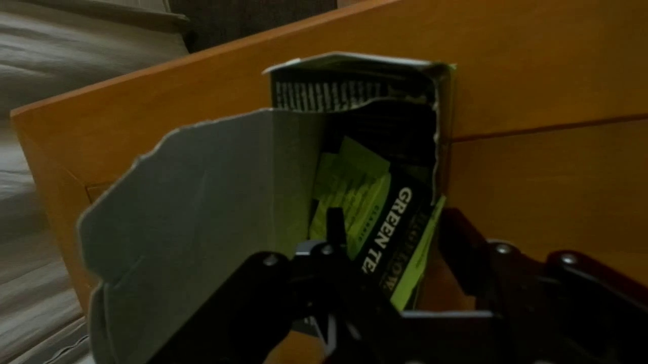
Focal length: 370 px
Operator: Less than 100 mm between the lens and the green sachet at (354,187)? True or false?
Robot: False
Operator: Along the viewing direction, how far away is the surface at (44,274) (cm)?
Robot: 84.0
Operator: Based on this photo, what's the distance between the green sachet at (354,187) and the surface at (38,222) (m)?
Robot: 0.898
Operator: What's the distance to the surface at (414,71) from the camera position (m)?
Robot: 0.130
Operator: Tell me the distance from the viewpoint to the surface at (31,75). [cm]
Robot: 80.5
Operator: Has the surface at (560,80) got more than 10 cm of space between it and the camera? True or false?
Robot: True
